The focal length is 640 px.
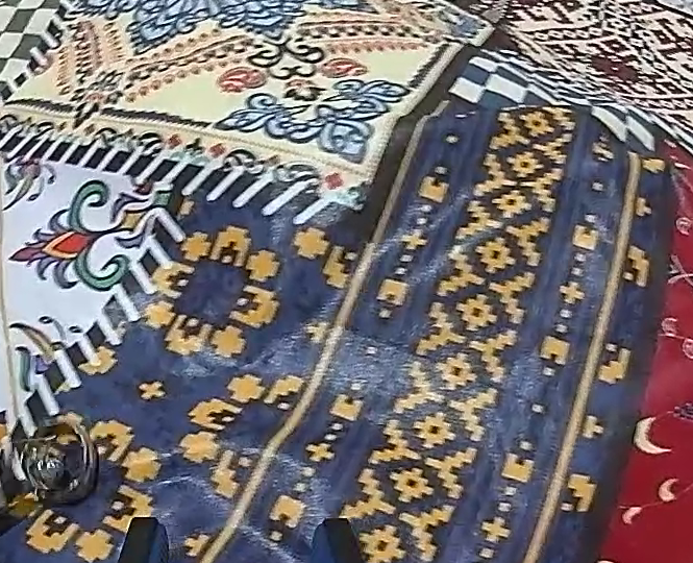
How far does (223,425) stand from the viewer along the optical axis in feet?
0.541

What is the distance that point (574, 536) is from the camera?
13.9 centimetres

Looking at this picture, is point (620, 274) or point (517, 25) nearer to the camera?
point (620, 274)

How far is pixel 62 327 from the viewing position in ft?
0.600

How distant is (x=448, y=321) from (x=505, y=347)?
0.70 inches

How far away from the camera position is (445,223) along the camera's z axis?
191mm

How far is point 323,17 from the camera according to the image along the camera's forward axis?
25.2 cm

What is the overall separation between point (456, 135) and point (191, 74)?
9.9 centimetres

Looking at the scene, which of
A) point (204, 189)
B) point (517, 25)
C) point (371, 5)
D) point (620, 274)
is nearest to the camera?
point (620, 274)

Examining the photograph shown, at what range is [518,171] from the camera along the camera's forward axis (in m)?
0.197

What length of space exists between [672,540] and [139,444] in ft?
0.440

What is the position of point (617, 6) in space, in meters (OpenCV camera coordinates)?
(0.225, -0.226, 0.457)

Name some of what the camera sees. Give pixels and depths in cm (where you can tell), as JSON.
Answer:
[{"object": "patchwork bedspread", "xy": [461, 339], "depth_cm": 17.7}, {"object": "small silver ring", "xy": [56, 467]}]

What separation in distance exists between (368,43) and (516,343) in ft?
0.450

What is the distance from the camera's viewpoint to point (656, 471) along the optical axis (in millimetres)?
142

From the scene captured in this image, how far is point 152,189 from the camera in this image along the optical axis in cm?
20.8

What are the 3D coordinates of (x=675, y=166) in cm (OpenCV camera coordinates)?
(11.1, -4.2, 19.4)

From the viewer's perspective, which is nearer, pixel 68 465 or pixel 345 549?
pixel 345 549
